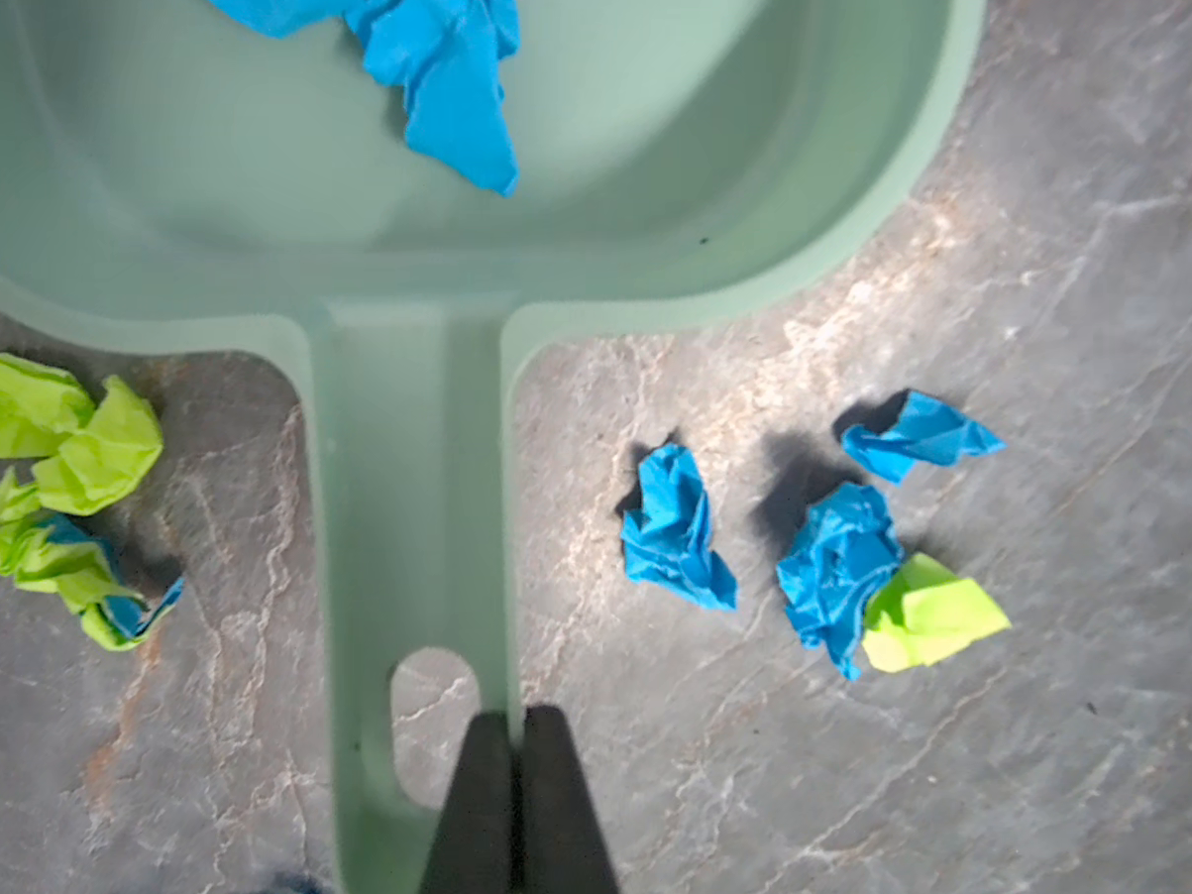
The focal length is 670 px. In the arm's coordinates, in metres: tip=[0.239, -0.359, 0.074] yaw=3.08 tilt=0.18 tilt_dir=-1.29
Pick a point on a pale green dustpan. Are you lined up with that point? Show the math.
Pale green dustpan: at (261, 198)
Where the gripper would land: (510, 525)
Offset right in the picture ≈ -0.044 m
Offset up in the picture ≈ 0.069 m
Picture right, in the arm's axes = (cos(yaw), sin(yaw)) = (cos(3.08), sin(3.08)) = (-0.998, 0.062)
Picture up, in the arm's axes = (-sin(yaw), cos(yaw)) = (-0.062, -0.998)
Move = offset right · picture right + offset up · picture up = -0.044 · (-0.998, 0.062) + 0.069 · (-0.062, -0.998) = (0.040, -0.072) m
New position = tip + move = (0.239, -0.359) + (0.040, -0.072) = (0.279, -0.431) m
Length of the move = √(0.040² + (-0.072)²) = 0.082 m
Lined up (within 0.02 m)? 0.082 ≥ 0.02, so no
